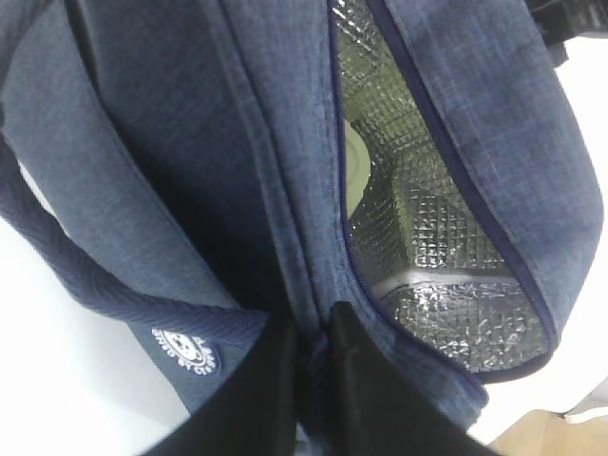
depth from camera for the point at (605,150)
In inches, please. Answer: roughly 15.8 in
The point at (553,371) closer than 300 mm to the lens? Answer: no
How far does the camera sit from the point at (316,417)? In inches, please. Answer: roughly 3.9 in
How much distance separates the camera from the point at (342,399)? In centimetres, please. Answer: roughly 7.7 cm
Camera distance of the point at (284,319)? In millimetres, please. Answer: roughly 104 mm
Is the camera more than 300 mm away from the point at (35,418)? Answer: no
